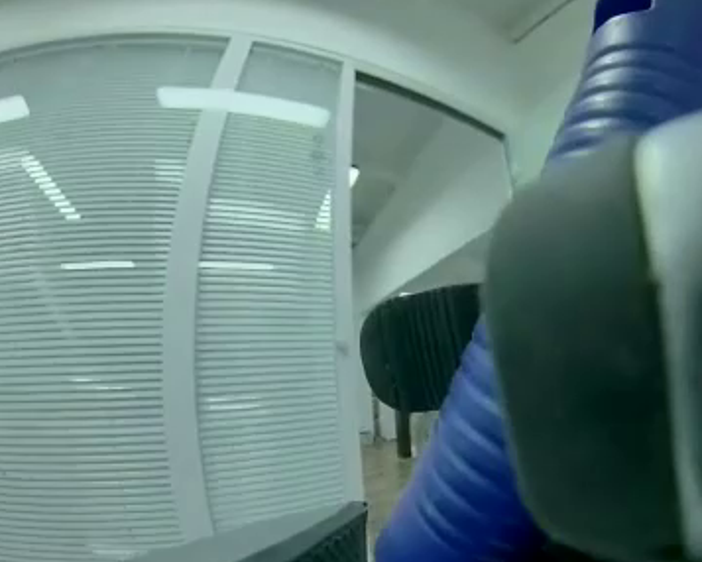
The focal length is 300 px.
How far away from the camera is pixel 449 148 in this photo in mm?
2773

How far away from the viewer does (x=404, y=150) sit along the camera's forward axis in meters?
3.301

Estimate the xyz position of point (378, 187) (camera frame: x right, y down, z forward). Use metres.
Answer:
(0.335, -1.238, 3.976)

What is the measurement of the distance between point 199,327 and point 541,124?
169.6cm

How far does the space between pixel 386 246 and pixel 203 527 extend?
3805mm

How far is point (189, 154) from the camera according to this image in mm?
925

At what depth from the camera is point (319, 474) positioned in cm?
74.9

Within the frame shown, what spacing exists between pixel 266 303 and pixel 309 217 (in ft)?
1.035

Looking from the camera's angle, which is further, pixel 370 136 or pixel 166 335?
pixel 370 136

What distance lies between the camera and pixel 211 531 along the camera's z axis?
60.5 cm

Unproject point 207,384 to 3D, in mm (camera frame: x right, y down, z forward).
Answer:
(-393, 257, 749)

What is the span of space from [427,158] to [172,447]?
335.6 cm

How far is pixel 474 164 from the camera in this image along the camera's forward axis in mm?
2337

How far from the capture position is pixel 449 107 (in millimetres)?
1424

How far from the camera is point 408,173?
3662 millimetres

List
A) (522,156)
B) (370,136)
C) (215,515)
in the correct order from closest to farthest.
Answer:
(215,515) < (522,156) < (370,136)

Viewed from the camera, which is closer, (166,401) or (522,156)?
(166,401)

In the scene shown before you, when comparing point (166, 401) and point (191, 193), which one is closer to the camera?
point (166, 401)

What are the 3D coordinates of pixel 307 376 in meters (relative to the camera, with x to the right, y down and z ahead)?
(-0.132, 0.270, 0.836)

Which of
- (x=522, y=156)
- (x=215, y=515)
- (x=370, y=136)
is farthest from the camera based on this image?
(x=370, y=136)

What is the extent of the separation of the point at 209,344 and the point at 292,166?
2.063 feet

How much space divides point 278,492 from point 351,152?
115.3 centimetres

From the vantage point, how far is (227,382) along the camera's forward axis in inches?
30.13
